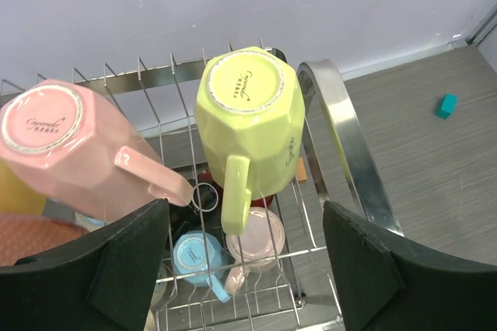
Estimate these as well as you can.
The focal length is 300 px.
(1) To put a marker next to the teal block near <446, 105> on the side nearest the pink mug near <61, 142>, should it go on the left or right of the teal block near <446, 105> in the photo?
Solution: left
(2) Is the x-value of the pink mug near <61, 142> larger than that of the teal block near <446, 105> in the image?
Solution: no
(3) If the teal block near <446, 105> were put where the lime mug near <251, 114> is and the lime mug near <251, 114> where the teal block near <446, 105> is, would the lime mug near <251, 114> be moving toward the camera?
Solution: no
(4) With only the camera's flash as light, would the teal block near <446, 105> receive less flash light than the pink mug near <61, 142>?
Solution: yes
